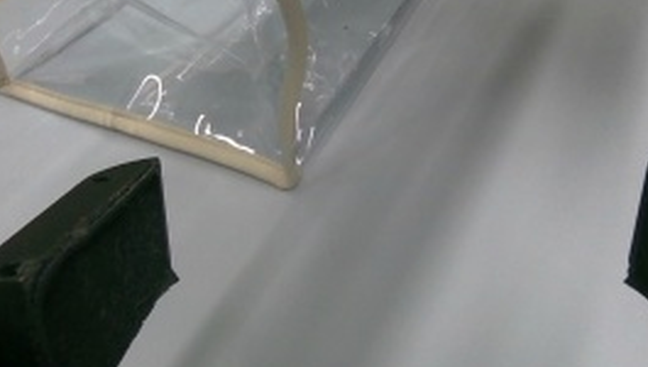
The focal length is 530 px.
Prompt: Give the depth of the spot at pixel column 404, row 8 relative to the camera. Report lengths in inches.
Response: 13.4 in

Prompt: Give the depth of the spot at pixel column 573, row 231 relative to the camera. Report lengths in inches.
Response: 9.1 in

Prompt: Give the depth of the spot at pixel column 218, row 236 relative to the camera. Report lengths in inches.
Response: 9.8 in

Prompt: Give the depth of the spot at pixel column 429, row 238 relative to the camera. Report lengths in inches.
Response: 9.3 in

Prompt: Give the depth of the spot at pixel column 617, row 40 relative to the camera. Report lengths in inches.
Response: 11.9 in

